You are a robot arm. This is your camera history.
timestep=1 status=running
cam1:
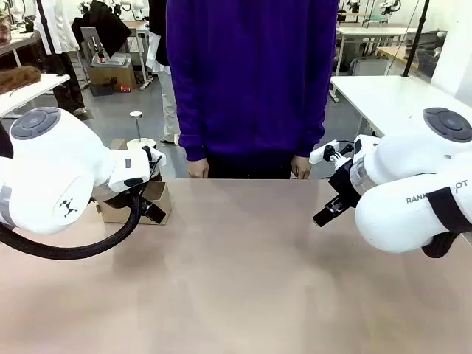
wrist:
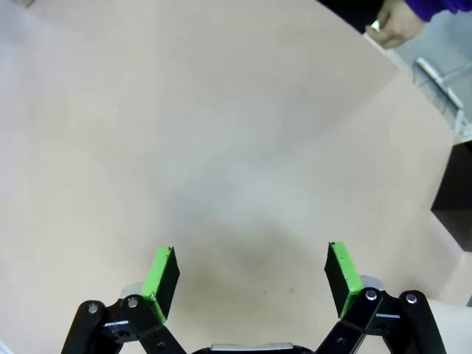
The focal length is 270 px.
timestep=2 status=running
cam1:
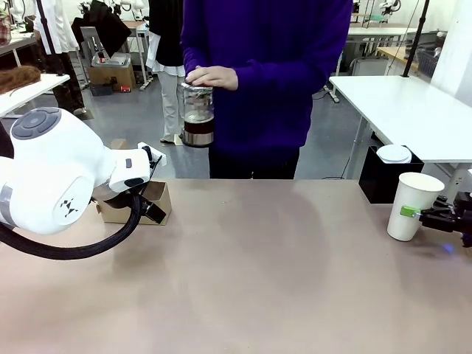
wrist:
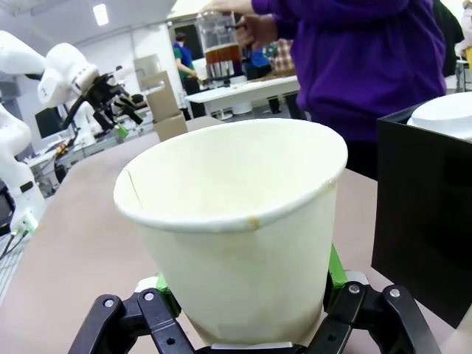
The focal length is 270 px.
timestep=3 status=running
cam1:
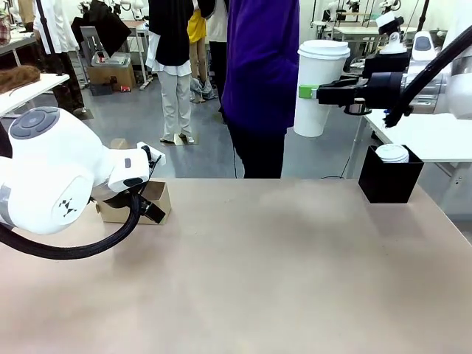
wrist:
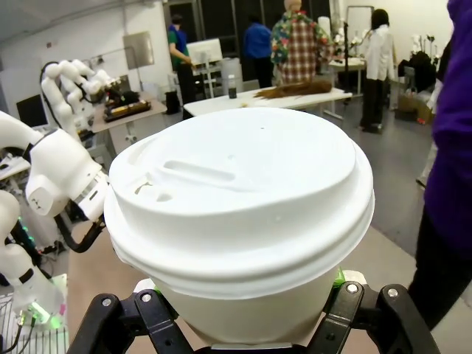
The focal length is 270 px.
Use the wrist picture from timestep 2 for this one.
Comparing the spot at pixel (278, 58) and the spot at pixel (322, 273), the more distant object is the spot at pixel (278, 58).
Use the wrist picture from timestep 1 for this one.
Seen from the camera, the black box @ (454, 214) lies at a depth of twenty-four centimetres.
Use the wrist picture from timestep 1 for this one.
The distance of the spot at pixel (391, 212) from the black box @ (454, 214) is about nine centimetres.
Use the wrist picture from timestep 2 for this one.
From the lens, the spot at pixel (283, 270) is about seven centimetres away.
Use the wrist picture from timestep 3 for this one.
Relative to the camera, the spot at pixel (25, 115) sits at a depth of two hundred twenty-nine centimetres.
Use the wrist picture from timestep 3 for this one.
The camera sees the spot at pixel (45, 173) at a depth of forty centimetres.
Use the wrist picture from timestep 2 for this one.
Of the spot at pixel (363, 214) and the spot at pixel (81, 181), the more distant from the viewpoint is the spot at pixel (81, 181).
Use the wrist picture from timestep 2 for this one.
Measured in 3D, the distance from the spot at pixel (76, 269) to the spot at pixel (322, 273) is thirty-six centimetres.
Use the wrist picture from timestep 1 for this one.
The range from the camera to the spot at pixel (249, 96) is twenty-six centimetres.
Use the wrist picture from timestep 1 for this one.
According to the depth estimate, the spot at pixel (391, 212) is twenty-seven centimetres from the camera.
